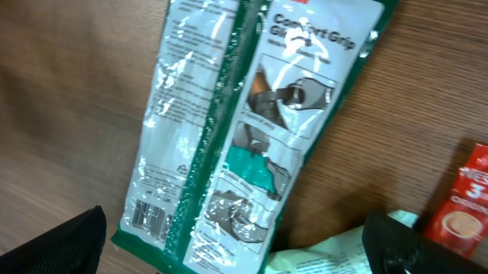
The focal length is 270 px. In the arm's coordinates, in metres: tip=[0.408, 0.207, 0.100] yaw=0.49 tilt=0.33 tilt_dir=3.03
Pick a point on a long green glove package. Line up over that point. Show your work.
Long green glove package: pixel (268, 38)
Spot straight below the gripper: (270, 146)
Error right in the picture ≈ -0.004 m
Error up in the picture ≈ 0.068 m
Picture right, in the arm's axes = (cos(yaw), sin(yaw)) = (cos(0.49), sin(0.49)) = (0.882, 0.471)
Picture up, in the arm's axes = (-sin(yaw), cos(yaw)) = (-0.471, 0.882)
Move = error right × picture right + error up × picture up = -0.004 × (0.882, 0.471) + 0.068 × (-0.471, 0.882) = (-0.036, 0.058) m
Goal = tip + move = (0.408, 0.207) + (-0.036, 0.058) = (0.372, 0.265) m
Distance to move = √((-0.036)² + 0.058²) = 0.068 m
Lined up to begin with (within 0.02 m)? 0.068 ≥ 0.02, so no
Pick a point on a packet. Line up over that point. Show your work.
Packet: pixel (466, 215)
Spot straight below the gripper: (270, 146)
Error right in the picture ≈ 0.121 m
Error up in the picture ≈ -0.037 m
Picture right, in the arm's axes = (cos(yaw), sin(yaw)) = (cos(0.49), sin(0.49)) = (0.882, 0.471)
Picture up, in the arm's axes = (-sin(yaw), cos(yaw)) = (-0.471, 0.882)
Move = error right × picture right + error up × picture up = 0.121 × (0.882, 0.471) + (-0.037) × (-0.471, 0.882) = (0.124, 0.024) m
Goal = tip + move = (0.408, 0.207) + (0.124, 0.024) = (0.532, 0.231) m
Distance to move = √(0.124² + 0.024²) = 0.126 m
Lined up to begin with (within 0.02 m)? 0.126 ≥ 0.02, so no
